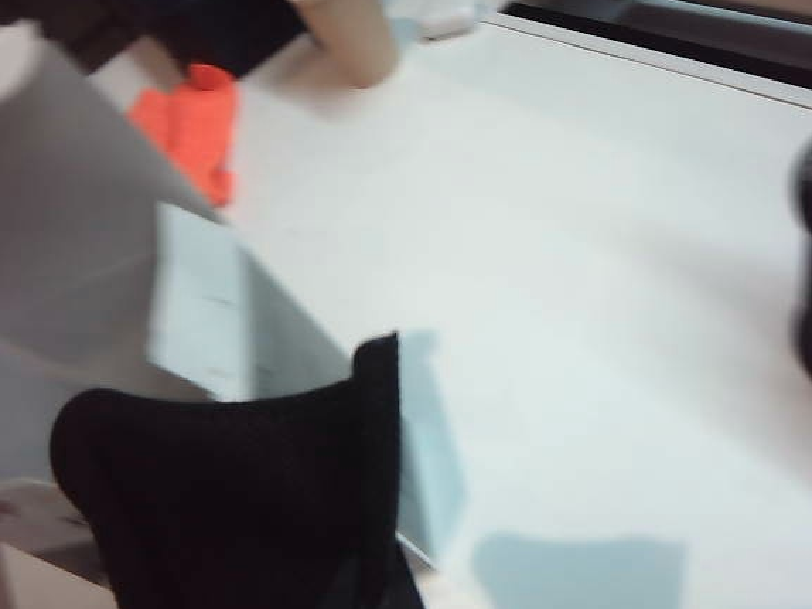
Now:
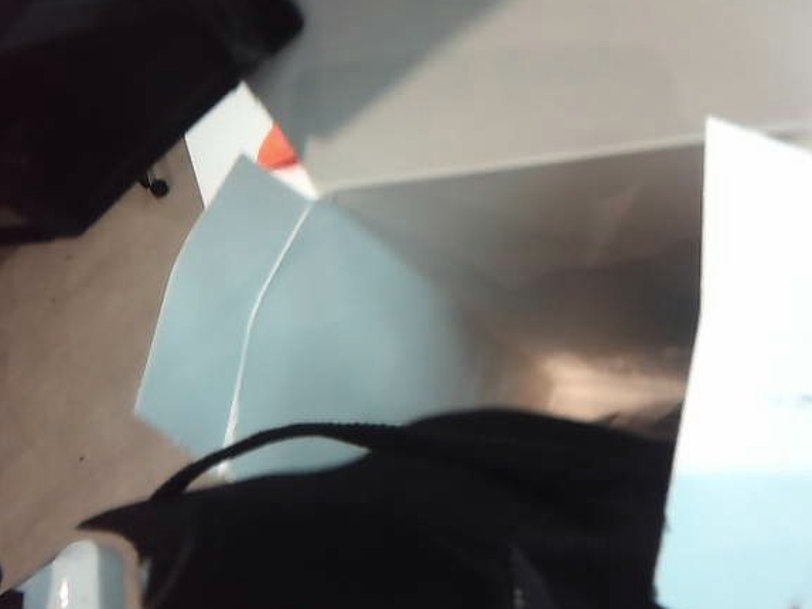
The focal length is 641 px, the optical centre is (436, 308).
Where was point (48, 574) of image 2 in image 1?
out of view
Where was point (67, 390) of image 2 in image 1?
out of view
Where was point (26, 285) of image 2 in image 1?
out of view
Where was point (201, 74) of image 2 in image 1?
moved
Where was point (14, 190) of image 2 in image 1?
out of view
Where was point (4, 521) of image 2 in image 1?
out of view
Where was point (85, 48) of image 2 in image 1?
out of view
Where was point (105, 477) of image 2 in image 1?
out of view
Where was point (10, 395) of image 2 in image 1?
out of view
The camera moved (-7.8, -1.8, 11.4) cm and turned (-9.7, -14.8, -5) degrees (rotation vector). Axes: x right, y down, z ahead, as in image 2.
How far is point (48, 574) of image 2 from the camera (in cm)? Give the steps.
In image 1: out of view, so can't triangulate
Depth by eye ≈ 45.9 cm
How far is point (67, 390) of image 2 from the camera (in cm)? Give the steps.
In image 1: out of view, so can't triangulate
Depth by eye ≈ 221.4 cm
